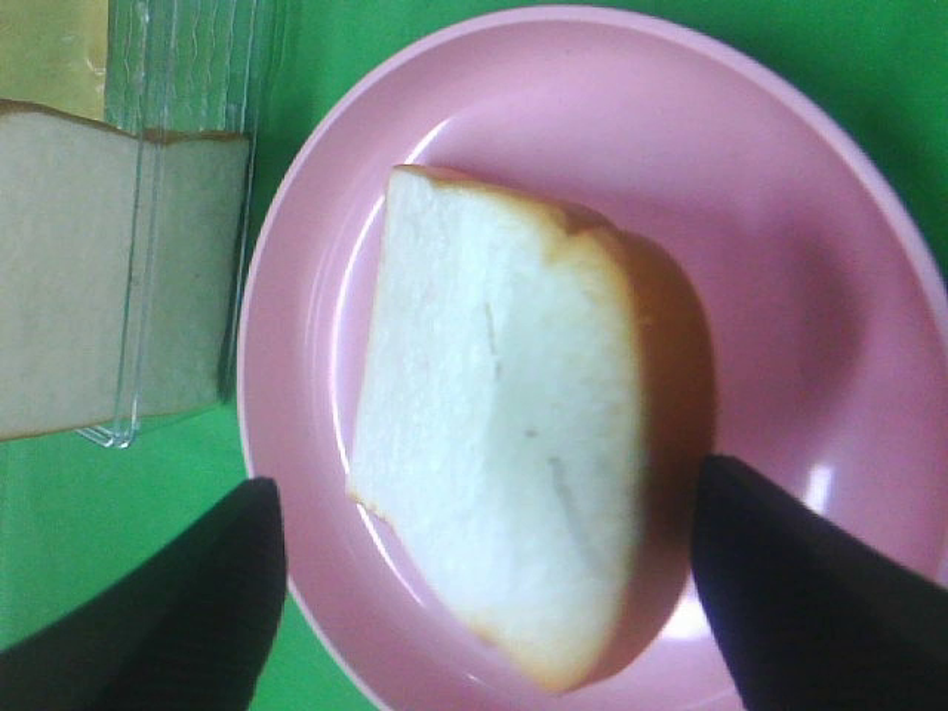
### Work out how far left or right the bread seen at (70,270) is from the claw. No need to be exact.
left by 12 cm

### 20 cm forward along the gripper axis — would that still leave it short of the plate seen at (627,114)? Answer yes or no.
no

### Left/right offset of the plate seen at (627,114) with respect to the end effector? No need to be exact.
right by 4 cm

